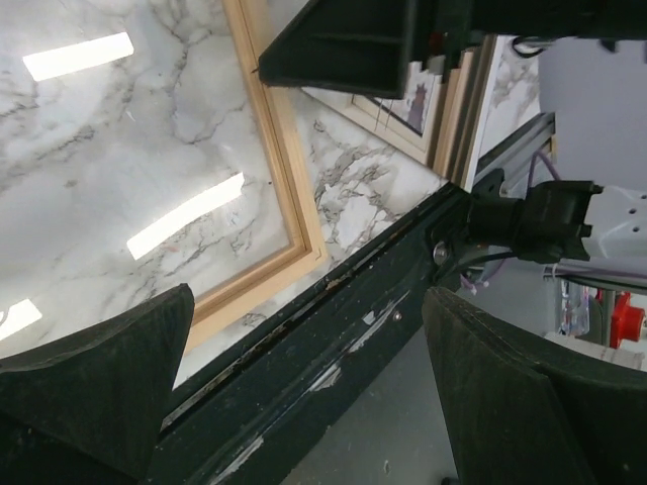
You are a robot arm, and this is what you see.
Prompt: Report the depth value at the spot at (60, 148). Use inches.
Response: Depth: 8.1 inches.

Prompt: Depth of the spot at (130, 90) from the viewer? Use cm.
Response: 22.5 centimeters from the camera.

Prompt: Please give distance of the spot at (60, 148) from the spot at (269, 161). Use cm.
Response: Roughly 13.4 centimeters.

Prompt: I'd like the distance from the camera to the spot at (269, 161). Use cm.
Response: 29.8 centimeters, roughly.

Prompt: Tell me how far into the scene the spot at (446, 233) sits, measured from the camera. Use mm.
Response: Around 482 millimeters.

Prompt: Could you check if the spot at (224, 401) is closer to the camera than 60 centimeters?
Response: yes

